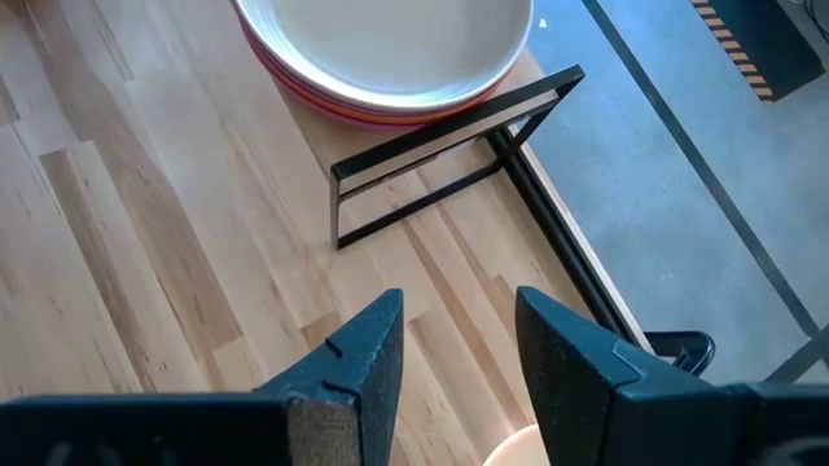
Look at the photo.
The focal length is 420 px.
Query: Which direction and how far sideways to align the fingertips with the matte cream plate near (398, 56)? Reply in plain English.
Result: To be in line with the matte cream plate near (398, 56), the fingertips should slide 28mm to the left.
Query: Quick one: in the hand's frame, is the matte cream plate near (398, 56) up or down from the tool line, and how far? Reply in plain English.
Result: Looking through the wrist camera, the vertical separation between the gripper's forward line and the matte cream plate near (398, 56) is 68mm up.
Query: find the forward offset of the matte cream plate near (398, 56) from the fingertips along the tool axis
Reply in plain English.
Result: In the gripper's forward direction, the gap from the tips to the matte cream plate near (398, 56) measures 207mm.
